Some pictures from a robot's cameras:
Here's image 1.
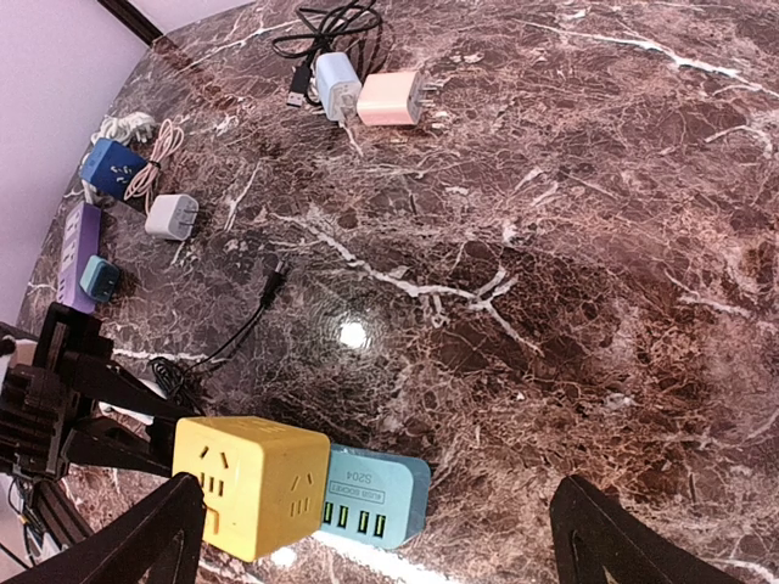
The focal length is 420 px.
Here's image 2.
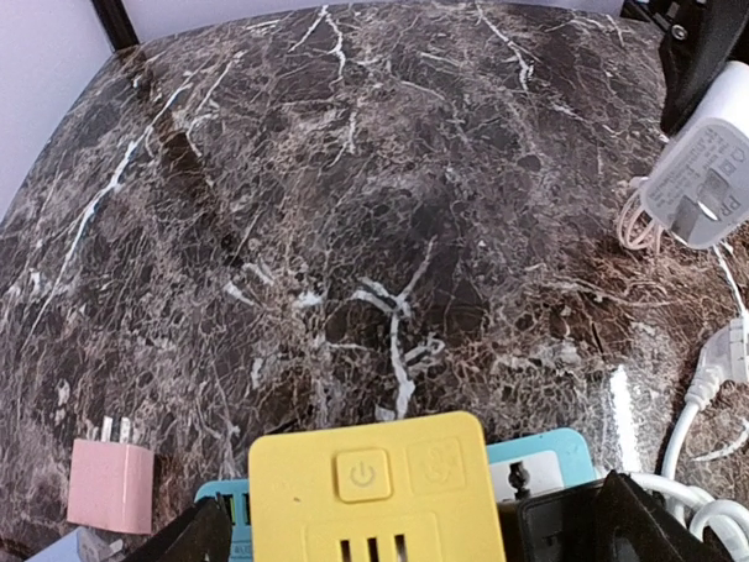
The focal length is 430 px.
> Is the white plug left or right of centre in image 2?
Right
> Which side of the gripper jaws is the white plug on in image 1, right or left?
Left
